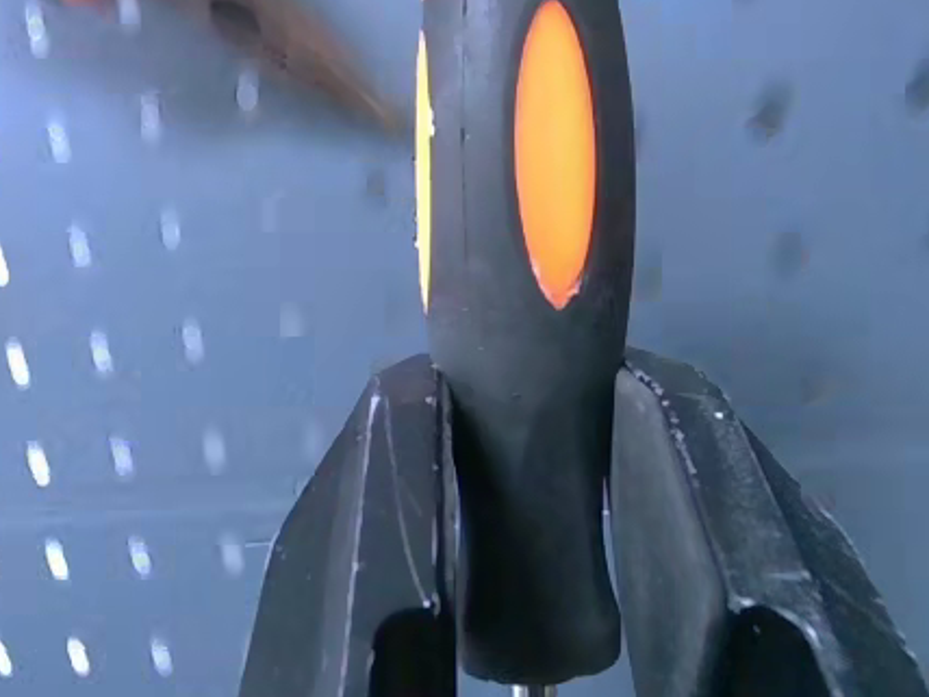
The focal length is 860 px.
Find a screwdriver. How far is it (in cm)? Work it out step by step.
Location: (524, 90)
Edges: (431, 347), (624, 342)
Size in pixels = sqrt((624 - 431)**2 + (347 - 342)**2) = 193 px
True size ~ 2.0 cm
Distance = focal length * true size / size in pixels = 860 * 2.0 / 193 = 8.9 cm
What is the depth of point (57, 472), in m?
0.19
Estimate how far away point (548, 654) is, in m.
0.09
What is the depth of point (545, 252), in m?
0.09
